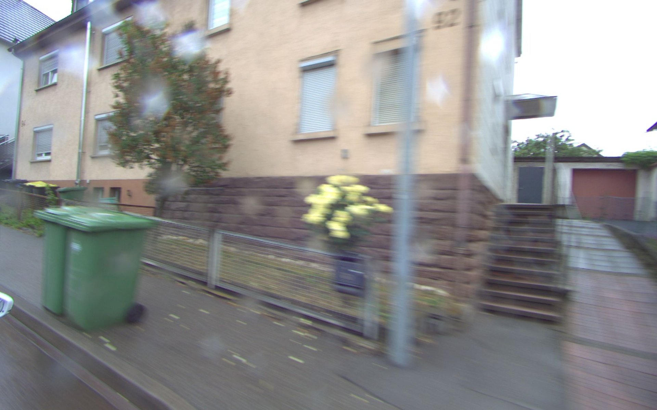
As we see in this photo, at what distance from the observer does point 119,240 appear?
324cm

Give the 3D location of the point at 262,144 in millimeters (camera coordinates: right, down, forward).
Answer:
(-1482, -1485, 7402)

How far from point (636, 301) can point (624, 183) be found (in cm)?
1263

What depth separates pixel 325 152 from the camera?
21.6ft

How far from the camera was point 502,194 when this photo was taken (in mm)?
9768

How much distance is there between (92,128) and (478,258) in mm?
12407

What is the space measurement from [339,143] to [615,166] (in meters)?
14.6

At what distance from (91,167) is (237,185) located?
22.8 feet

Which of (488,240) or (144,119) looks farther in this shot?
(488,240)

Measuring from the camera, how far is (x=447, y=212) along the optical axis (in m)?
5.30

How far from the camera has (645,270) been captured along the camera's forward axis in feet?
21.2

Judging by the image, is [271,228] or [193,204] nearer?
[271,228]

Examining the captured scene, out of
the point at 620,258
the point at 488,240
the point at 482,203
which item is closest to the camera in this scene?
the point at 482,203

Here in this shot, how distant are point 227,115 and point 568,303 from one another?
7490 mm

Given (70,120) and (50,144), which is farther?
(50,144)

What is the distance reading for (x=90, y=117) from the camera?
11427 millimetres

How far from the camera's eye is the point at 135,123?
574 centimetres

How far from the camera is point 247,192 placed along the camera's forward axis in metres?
7.49

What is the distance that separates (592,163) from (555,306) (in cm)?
1337

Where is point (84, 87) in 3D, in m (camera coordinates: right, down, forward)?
(-8.59, -4.29, 11.82)

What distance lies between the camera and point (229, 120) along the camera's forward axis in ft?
26.3

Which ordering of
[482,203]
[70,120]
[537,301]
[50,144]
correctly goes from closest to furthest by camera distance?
[537,301], [482,203], [70,120], [50,144]

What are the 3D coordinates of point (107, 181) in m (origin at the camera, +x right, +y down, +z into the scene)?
(-7.00, -1.01, 10.64)
